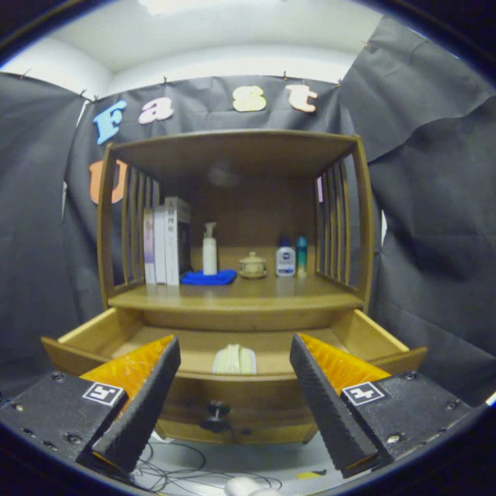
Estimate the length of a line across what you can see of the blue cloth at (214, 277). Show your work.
Actual size ≈ 15.3 cm
Edge pixels: (182, 277), (235, 277)
Apparent size = 235 - 182 = 53 px
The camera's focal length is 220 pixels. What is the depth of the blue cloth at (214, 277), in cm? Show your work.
Distance from the camera = focal length · actual size / apparent size = 220 · 15.3 / 53 = 63.5 cm
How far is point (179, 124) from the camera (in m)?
1.065
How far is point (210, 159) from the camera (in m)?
0.526
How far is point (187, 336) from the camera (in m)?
0.484
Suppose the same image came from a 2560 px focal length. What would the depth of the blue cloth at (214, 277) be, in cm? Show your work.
Distance from the camera = focal length · actual size / apparent size = 2560 · 15.3 / 53 = 739.0 cm
